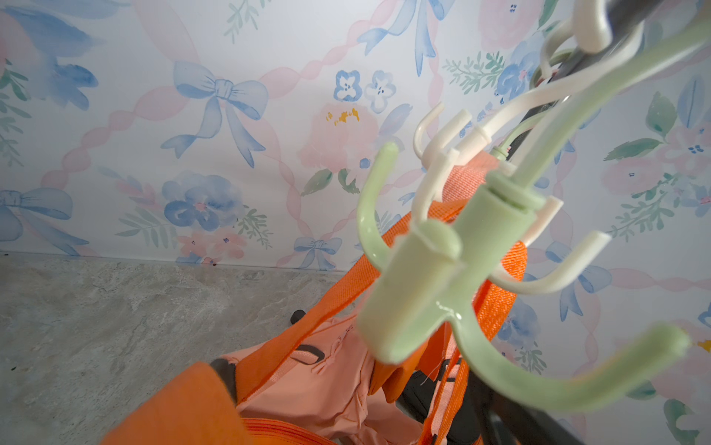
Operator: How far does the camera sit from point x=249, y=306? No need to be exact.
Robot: 56cm, roughly.
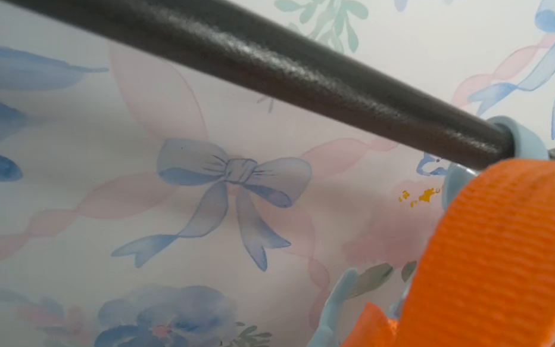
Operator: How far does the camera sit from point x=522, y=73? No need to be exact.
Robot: 38cm, roughly.
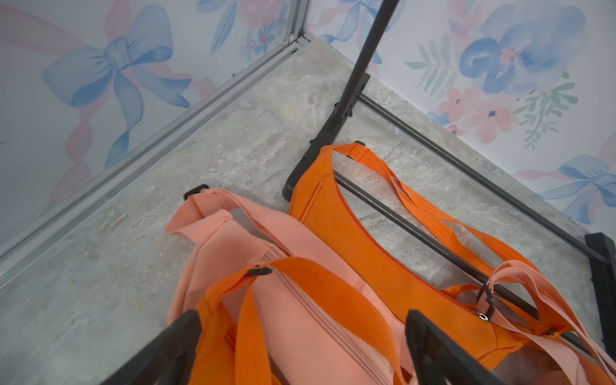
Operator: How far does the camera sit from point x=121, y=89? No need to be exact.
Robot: 26cm, roughly.
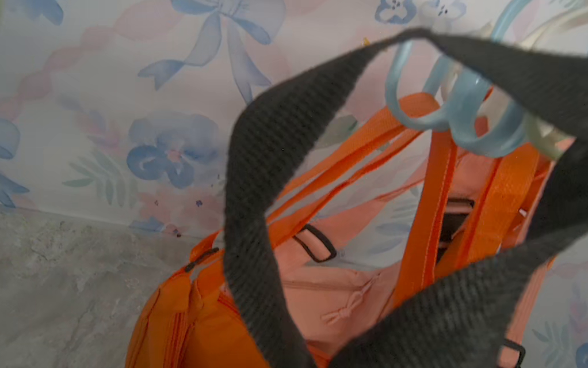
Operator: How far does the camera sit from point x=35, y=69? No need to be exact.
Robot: 49cm, roughly.
